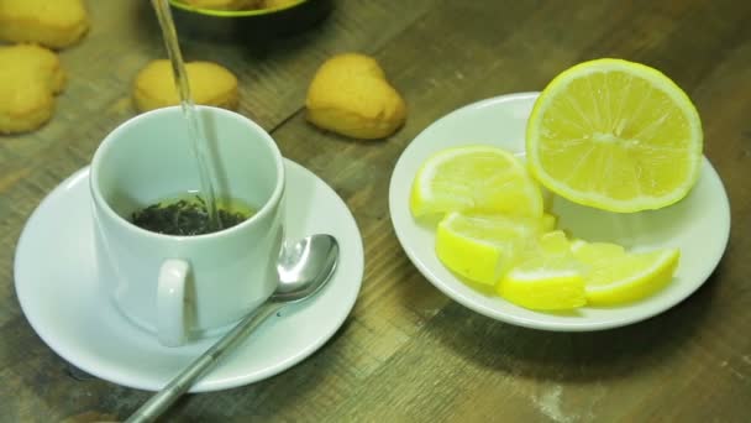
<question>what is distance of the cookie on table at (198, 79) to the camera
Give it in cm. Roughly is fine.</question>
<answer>64 centimetres.</answer>
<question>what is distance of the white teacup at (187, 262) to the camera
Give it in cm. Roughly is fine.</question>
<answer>49 centimetres.</answer>
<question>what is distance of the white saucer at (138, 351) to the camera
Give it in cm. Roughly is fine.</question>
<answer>52 centimetres.</answer>
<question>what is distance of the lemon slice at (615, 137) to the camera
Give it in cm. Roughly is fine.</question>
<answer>59 centimetres.</answer>
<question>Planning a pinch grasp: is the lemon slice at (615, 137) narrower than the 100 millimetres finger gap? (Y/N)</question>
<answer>Y.</answer>
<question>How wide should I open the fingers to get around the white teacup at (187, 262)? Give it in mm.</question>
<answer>67 millimetres.</answer>
